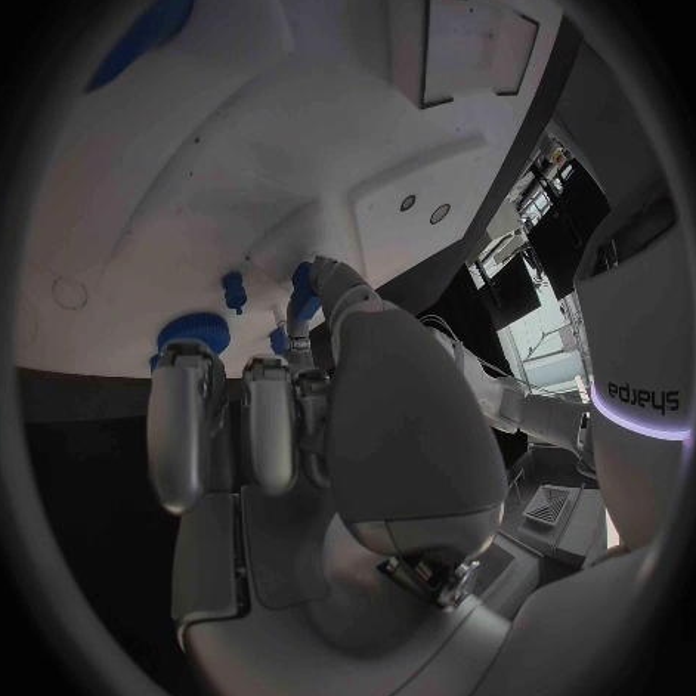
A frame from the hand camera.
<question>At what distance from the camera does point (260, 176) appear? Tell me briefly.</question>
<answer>Maybe 7.0 cm.</answer>
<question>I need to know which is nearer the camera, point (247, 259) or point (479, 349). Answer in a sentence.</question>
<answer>Point (247, 259) is nearer.</answer>
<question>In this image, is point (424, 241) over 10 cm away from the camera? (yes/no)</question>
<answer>Yes</answer>
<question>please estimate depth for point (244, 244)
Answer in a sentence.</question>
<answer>I'd estimate 9.8 cm.</answer>
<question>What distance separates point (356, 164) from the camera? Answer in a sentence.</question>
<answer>I'd estimate 8.8 cm.</answer>
